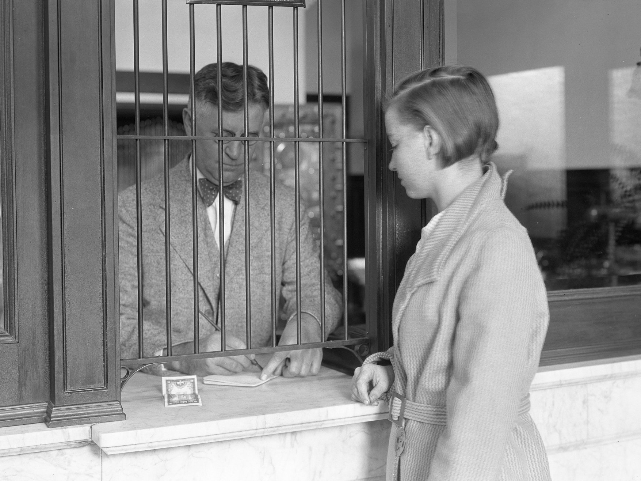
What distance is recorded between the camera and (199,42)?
3986 mm

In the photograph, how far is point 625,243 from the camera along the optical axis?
8.11 ft

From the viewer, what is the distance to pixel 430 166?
1511 millimetres

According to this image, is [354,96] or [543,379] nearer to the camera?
[543,379]

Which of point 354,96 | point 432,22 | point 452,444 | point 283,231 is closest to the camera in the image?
point 452,444

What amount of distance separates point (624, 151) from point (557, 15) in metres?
0.51

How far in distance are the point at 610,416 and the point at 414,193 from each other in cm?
105

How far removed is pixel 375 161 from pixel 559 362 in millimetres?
831

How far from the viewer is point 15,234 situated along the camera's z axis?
1528 millimetres

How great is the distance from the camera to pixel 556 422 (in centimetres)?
205

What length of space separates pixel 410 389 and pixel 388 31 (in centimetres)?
89

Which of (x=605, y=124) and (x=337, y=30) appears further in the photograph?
(x=337, y=30)

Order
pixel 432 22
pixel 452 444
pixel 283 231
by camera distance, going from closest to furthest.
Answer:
pixel 452 444 < pixel 432 22 < pixel 283 231

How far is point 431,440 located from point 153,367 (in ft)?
2.92

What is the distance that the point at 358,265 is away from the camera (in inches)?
138

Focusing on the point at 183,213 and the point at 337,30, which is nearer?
the point at 183,213

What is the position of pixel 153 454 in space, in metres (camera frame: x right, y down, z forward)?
(-0.35, 0.45, 1.58)

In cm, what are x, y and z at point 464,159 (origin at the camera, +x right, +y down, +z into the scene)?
(29, -16, 151)

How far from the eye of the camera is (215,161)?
2200 mm

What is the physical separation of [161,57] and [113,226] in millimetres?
2786

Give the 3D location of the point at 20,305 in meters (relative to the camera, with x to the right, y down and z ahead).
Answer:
(-0.62, 0.13, 1.55)

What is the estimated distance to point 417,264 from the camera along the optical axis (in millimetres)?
1511

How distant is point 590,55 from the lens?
98.0 inches
